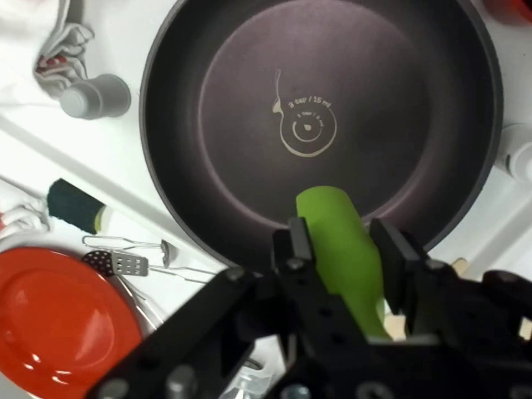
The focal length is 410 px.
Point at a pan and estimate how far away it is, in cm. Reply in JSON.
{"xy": [308, 93], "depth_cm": 39.8}
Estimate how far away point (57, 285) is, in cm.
55.4
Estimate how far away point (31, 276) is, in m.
0.557
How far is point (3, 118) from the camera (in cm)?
47.2
